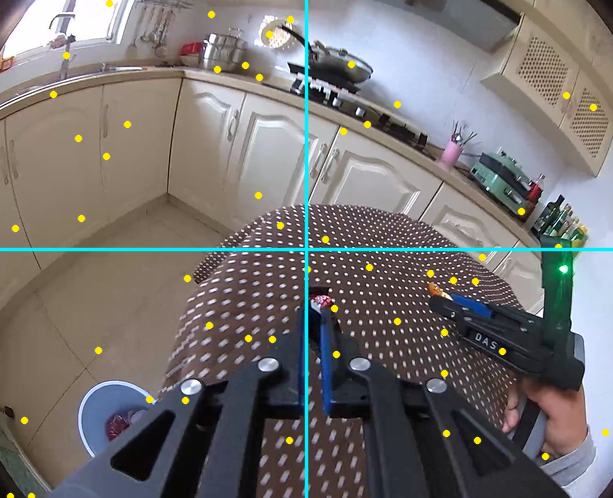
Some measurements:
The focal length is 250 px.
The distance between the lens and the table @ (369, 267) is 27.5cm.
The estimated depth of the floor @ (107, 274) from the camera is 82.2cm.
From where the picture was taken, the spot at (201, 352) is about 14.8cm away.
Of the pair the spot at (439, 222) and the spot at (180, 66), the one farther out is the spot at (180, 66).
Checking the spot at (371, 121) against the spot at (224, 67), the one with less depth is the spot at (371, 121).
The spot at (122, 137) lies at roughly 75.7cm from the camera.
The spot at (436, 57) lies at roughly 87.0cm from the camera.
